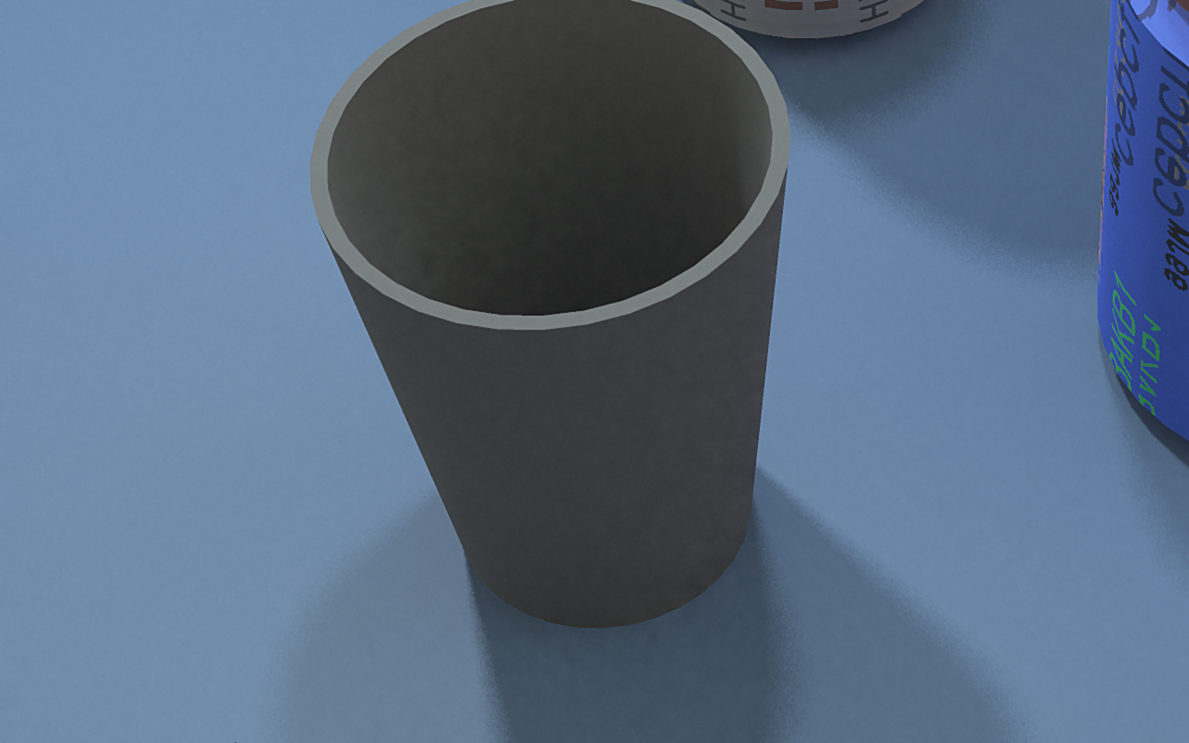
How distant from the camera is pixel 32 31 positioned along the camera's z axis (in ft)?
2.230

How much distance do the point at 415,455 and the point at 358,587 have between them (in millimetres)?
33

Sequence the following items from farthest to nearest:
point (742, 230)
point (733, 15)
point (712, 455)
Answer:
1. point (733, 15)
2. point (712, 455)
3. point (742, 230)

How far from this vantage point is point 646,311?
1.551ft

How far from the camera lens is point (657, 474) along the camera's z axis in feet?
1.686

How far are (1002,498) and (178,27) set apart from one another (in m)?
0.231

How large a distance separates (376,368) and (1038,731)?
0.158 m

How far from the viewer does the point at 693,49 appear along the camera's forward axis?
51.8cm

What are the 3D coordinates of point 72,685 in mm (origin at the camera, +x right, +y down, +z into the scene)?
(-99, 60, 558)

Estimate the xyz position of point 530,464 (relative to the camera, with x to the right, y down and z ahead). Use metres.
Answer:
(-0.011, 0.016, 0.506)

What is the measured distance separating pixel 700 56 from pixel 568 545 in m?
0.091

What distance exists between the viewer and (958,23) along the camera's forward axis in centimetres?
65.1

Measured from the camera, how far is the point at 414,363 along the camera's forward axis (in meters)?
0.494

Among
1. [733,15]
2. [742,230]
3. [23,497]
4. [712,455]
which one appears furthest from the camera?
[733,15]

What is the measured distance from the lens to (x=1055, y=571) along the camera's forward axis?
553mm

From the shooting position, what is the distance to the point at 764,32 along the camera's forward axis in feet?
2.119

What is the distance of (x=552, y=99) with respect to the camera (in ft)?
1.762

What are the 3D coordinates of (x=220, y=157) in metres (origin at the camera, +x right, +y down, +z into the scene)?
(-0.082, -0.047, 0.647)

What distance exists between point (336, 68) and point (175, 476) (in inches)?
4.66

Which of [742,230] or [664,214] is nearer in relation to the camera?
[742,230]

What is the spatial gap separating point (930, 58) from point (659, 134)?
0.128 m
